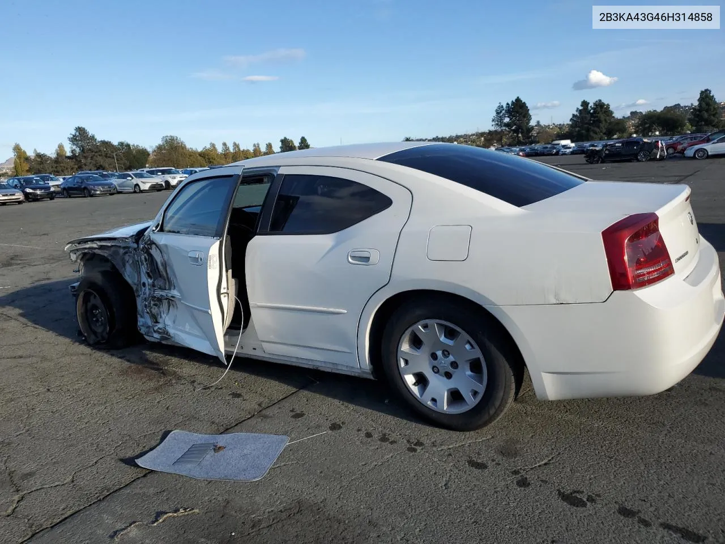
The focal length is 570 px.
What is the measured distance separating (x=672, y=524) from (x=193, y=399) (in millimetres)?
3006

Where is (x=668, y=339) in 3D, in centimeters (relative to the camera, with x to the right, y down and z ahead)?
(144, 32, 266)

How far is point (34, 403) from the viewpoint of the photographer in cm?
415

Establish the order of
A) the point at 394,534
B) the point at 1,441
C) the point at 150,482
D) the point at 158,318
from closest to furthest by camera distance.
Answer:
the point at 394,534 → the point at 150,482 → the point at 1,441 → the point at 158,318

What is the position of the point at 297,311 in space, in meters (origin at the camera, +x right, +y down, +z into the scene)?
(-0.42, 0.26, 3.64)

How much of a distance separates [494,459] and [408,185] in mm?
1578

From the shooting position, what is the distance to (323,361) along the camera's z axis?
145 inches

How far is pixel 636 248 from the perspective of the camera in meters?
2.68

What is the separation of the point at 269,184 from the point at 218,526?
7.16ft

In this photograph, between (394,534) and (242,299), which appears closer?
(394,534)

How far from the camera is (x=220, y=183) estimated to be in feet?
13.9

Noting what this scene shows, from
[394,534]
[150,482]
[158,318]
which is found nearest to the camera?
[394,534]

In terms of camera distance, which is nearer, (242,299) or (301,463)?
(301,463)

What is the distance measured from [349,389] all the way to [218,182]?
182 cm

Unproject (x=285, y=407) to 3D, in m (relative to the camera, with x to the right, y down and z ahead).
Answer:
(-0.52, 0.90, 3.77)

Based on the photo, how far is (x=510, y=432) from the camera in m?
3.23

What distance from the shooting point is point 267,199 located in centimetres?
385

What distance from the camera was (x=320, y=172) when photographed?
3666mm

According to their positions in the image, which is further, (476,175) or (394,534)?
(476,175)

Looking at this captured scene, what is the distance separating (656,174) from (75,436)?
24.8 m

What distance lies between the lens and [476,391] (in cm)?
314

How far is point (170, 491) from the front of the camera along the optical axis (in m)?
2.92

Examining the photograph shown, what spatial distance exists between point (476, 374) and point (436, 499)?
74cm
